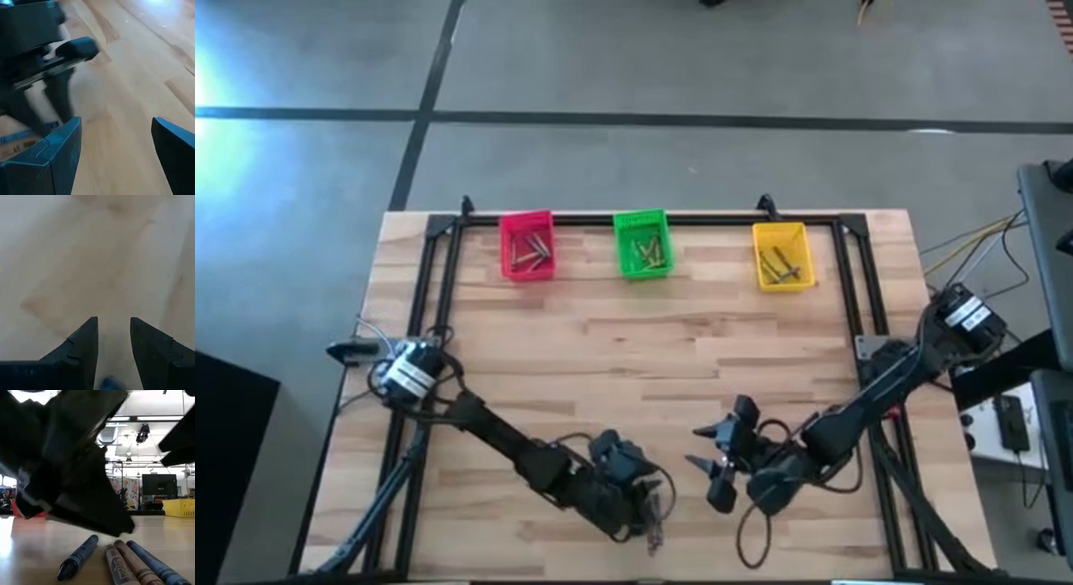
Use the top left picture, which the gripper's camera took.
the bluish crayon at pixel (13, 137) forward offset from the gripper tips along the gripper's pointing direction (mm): 96
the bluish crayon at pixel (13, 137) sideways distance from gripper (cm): left 12.7
